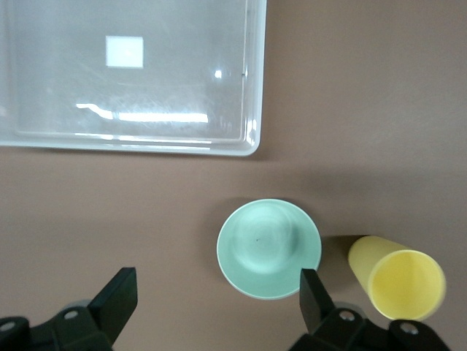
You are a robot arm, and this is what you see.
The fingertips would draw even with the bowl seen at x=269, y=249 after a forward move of 20.1 cm.
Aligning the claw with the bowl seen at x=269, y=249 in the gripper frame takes 5.4 cm right and 4.8 cm down.
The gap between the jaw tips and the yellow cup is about 28.1 cm.
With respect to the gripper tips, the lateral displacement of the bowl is 5.4 cm right.
